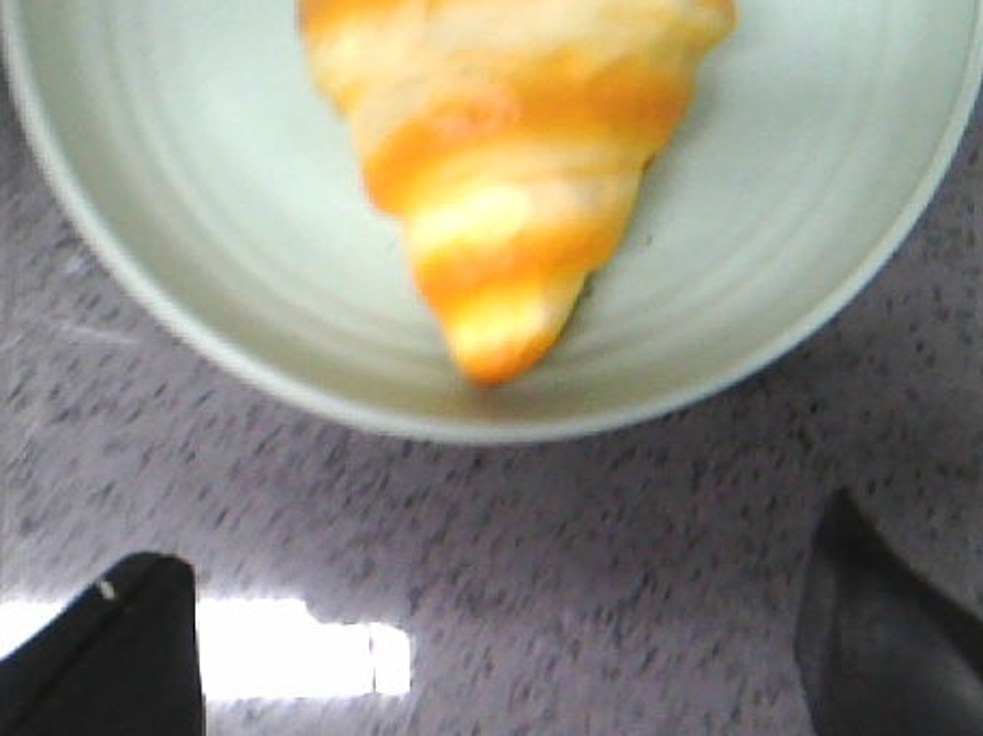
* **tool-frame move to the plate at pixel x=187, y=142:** 6.5cm left, then 3.0cm up, then 12.8cm forward
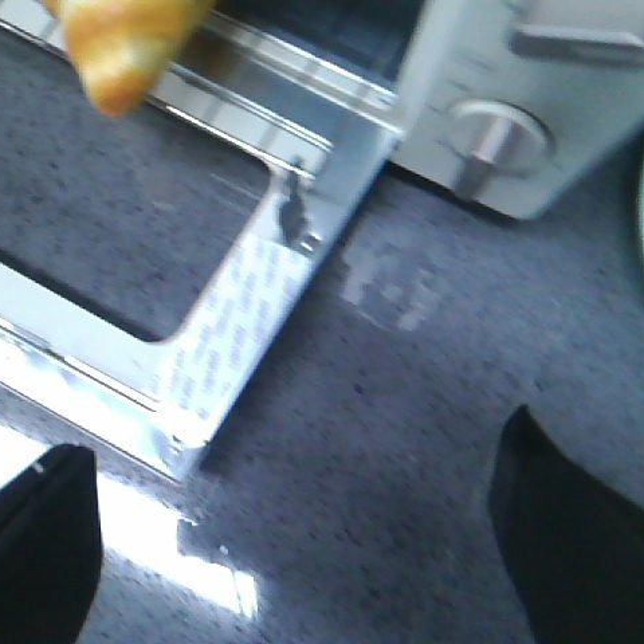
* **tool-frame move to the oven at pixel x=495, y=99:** 6.4cm right, then 5.8cm up, then 11.9cm forward
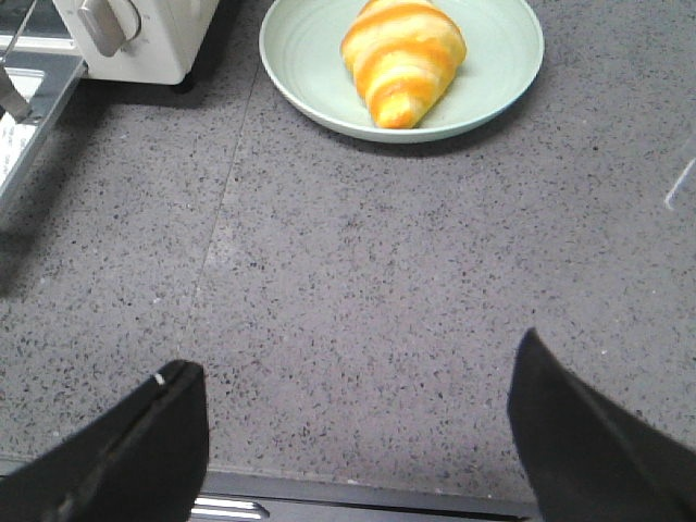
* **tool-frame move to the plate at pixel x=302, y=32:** 3.7cm left, then 8.1cm up, then 34.0cm forward
